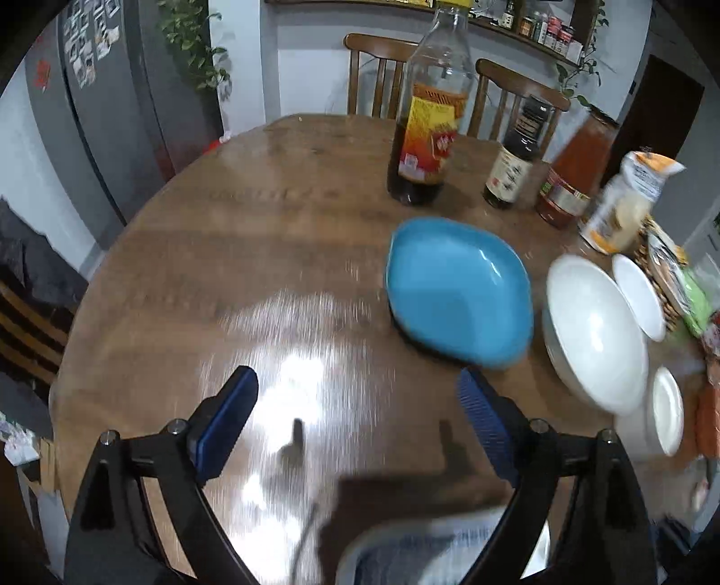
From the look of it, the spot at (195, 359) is 18.0 cm from the camera.
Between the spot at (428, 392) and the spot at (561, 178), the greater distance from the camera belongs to the spot at (561, 178).
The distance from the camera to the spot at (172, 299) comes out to 20.5 cm.
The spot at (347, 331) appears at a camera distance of 20.6 cm.
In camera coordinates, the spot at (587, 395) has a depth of 13.6 cm.
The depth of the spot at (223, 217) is 26.3 cm.
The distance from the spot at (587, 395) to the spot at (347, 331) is 18.9 cm.
